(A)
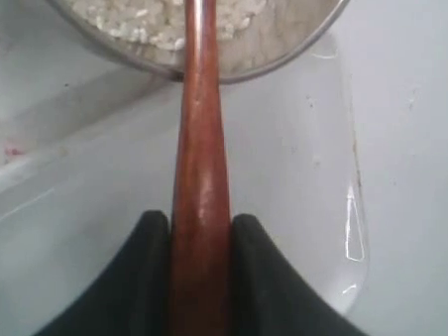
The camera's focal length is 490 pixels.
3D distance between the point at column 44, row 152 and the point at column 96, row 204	3.1 cm
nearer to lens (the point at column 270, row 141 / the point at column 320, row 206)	the point at column 270, row 141
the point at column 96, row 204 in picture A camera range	19.3 cm
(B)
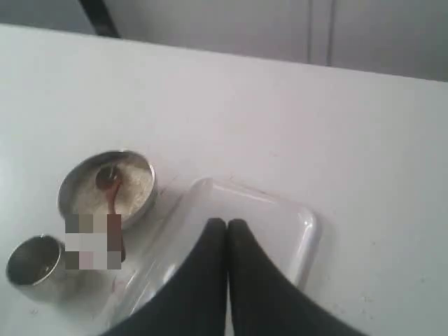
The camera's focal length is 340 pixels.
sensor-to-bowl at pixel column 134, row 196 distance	48.9 cm
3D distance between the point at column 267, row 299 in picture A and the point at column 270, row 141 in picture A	17.2 cm
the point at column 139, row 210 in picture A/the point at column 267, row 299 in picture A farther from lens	the point at column 139, row 210 in picture A
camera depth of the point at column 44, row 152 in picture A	17.4 cm
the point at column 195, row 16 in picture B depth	105.7 cm
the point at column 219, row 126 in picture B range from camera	61.2 cm
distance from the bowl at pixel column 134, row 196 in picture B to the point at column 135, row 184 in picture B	2.0 cm
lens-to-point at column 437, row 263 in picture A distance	41.7 cm
